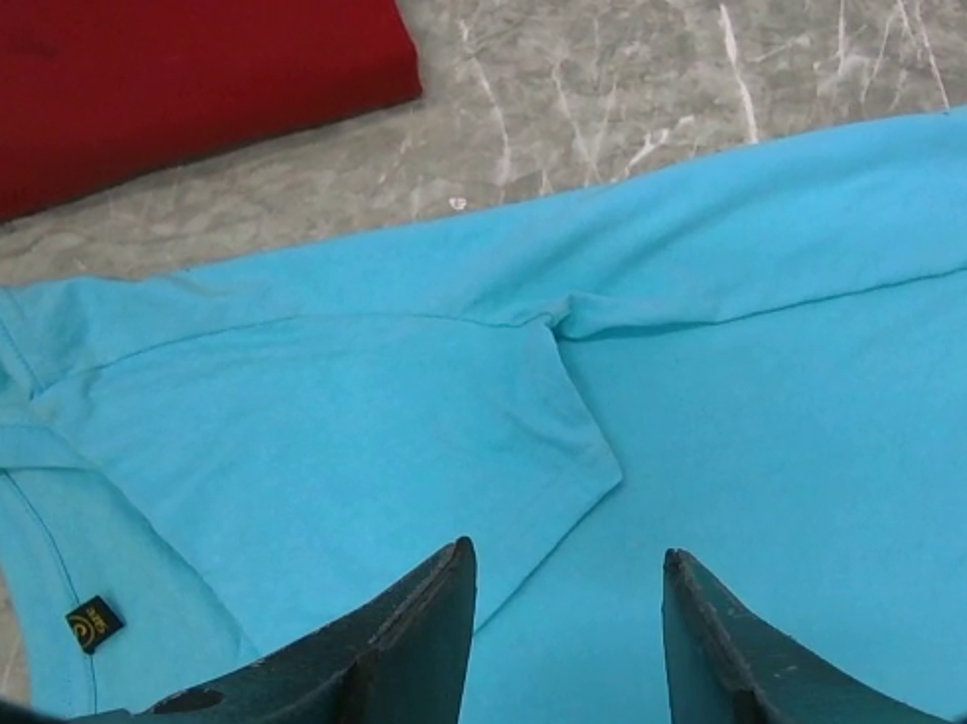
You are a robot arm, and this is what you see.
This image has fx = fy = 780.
Query: Say someone nudges the turquoise cloth near (900, 369) straight toward the middle of the picture. Would it slide left or right?
Result: left
Query: A vertical line starts at the photo's centre and slides sideways. To reach a side edge without ever crossing the turquoise cloth near (900, 369), which way should it slide, right or left?
Result: left
